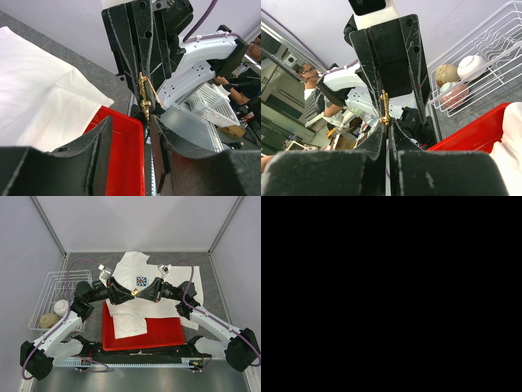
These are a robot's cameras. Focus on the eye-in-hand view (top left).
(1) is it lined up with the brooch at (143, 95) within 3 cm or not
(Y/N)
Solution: Y.
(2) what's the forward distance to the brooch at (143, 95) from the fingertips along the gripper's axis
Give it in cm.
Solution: 1.4
